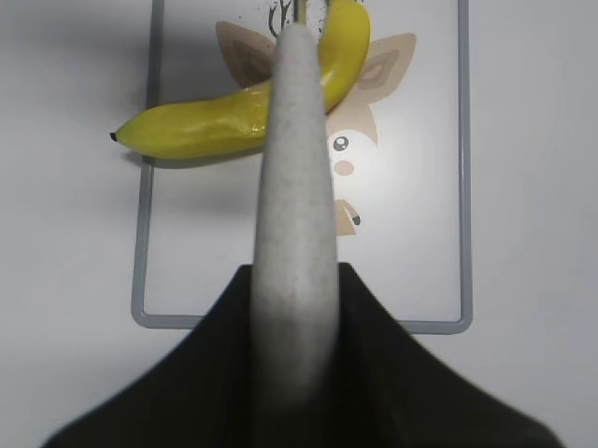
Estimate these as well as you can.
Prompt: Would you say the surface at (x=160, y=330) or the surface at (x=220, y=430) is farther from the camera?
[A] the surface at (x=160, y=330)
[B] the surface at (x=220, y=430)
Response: [A]

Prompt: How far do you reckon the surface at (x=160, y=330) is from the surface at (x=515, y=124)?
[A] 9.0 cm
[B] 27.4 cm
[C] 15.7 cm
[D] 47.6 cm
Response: [B]

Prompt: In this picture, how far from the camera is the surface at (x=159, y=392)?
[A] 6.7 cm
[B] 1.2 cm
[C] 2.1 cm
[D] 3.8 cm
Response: [A]

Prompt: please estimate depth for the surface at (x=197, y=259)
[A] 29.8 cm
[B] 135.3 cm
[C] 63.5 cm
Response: [A]

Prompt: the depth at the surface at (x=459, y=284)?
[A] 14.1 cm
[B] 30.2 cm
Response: [B]

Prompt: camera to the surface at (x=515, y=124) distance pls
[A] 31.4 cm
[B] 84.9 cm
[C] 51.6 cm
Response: [A]

